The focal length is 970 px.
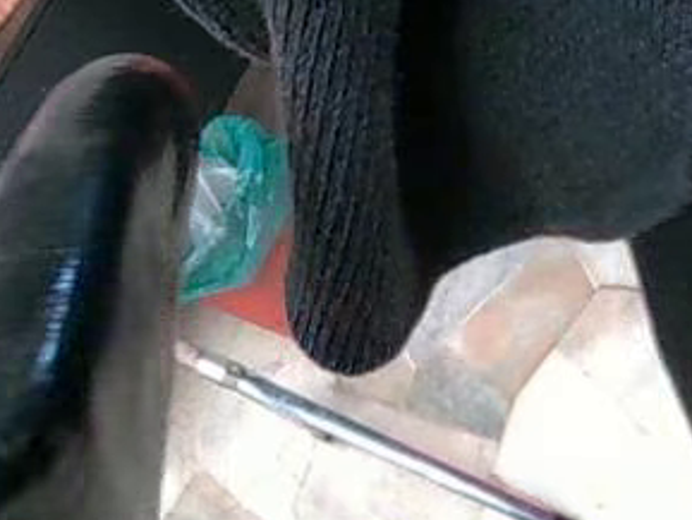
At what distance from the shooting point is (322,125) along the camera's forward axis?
0.290 ft

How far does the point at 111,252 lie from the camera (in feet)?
0.213

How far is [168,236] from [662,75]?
0.135ft

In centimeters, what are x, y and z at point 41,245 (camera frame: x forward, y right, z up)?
(6.5, -2.0, 0.1)

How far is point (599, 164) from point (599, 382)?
0.924 m

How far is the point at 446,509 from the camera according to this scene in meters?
1.027

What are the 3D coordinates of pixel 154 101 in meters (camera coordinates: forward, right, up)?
(0.078, -0.016, 0.013)

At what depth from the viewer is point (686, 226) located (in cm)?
7.7

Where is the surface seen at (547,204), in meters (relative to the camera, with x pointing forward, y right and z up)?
(0.093, 0.019, 0.005)

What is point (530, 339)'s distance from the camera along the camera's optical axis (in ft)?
3.412

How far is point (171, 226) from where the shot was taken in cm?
7.9

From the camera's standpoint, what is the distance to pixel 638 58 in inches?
3.04

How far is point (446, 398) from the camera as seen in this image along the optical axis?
1.088m

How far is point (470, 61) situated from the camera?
9.1 cm
